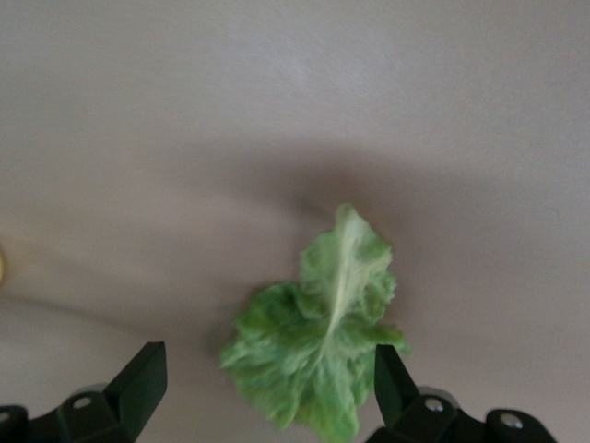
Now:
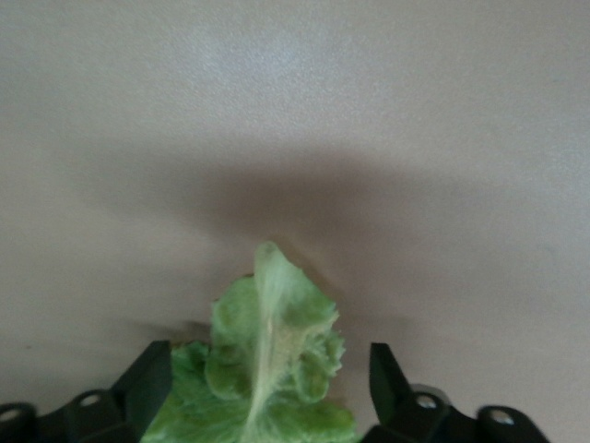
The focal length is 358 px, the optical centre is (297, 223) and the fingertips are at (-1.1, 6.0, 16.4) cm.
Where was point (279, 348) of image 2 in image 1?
[351, 278]
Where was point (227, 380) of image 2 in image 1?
[311, 306]
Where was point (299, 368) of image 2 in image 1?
[364, 296]
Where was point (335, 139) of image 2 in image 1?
[389, 133]
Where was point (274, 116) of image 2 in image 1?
[346, 117]
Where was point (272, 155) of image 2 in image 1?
[344, 145]
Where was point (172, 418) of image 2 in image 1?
[273, 332]
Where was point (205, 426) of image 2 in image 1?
[296, 338]
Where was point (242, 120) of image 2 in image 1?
[323, 121]
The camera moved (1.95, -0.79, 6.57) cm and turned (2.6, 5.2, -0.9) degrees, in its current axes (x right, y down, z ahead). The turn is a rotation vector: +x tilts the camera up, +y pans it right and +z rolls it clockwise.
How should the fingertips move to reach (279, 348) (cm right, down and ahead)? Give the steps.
Same point in image 1: (351, 278)
Lens distortion: small
Corrected for the turn = (351, 278) rotated by (-2.6, -5.2, 0.9) degrees = (317, 295)
Parallax in y = 295 - 348 = -53 px
Pixels from centre = 295 - 223 = 72 px
Depth = (focal length × move down - pixels from centre × move ahead) / parallax = (358 × (-0.79) - 72 × 6.57) / (-53) = (-282.82 - 473.04) / (-53) = -755.86 / (-53) = 14.3 cm
Right of the camera = (x - centre x) × depth / focal length = (279 - 297) × 14.3 / 358 = -0.7 cm
Down from the camera = (y - centre y) × depth / focal length = (348 - 223) × 14.3 / 358 = 5.0 cm
From the fingertips = (right, down, depth) - fingertips = (-0.7, 5.0, 14.3) - (-1.1, 6.0, 16.4) = (0.4, -1.0, -2.1) cm
Between the fingers? maybe
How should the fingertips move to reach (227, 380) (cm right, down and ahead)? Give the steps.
Same point in image 1: (311, 306)
Lens distortion: small
Corrected for the turn = (311, 306) rotated by (-2.6, -5.2, 0.9) degrees = (277, 323)
Parallax in y = 323 - 380 = -57 px
Pixels from centre = 323 - 223 = 100 px
Depth = (focal length × move down - pixels from centre × move ahead) / parallax = (358 × (-0.79) - 100 × 6.57) / (-57) = (-282.82 - 657) / (-57) = -939.82 / (-57) = 16.5 cm
Right of the camera = (x - centre x) × depth / focal length = (227 - 297) × 16.5 / 358 = -3.2 cm
Down from the camera = (y - centre y) × depth / focal length = (380 - 223) × 16.5 / 358 = 7.2 cm
From the fingertips = (right, down, depth) - fingertips = (-3.2, 7.2, 16.5) - (-1.1, 6.0, 16.4) = (-2.1, 1.2, 0.1) cm
Between the fingers? maybe
